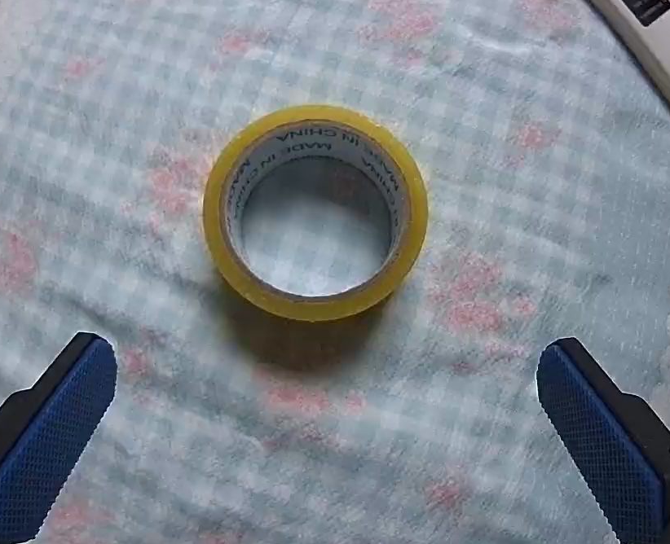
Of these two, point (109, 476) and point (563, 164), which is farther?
point (563, 164)

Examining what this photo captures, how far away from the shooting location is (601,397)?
0.089m

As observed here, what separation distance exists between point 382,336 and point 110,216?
154 mm

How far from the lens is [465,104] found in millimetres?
254

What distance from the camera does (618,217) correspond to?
0.813 ft

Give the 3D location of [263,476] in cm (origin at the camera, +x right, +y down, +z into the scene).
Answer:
(-3.4, 10.1, 23.0)

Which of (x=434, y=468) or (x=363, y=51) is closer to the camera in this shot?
(x=434, y=468)

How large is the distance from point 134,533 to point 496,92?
0.311 m

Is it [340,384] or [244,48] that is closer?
[340,384]

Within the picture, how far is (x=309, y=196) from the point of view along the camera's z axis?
0.249 meters

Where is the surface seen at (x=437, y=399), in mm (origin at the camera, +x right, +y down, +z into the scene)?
(49, 63, 236)

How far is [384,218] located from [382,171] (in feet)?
0.095

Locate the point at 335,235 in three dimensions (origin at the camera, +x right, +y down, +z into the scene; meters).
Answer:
(0.000, -0.018, 0.247)

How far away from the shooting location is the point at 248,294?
0.672 feet

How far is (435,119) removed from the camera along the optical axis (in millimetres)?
253

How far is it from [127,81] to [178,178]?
0.071 meters

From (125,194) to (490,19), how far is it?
0.231 m

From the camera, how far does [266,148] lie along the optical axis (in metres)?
0.221

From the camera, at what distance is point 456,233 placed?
9.73 inches

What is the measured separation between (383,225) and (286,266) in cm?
5.2

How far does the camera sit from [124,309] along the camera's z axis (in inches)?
9.48
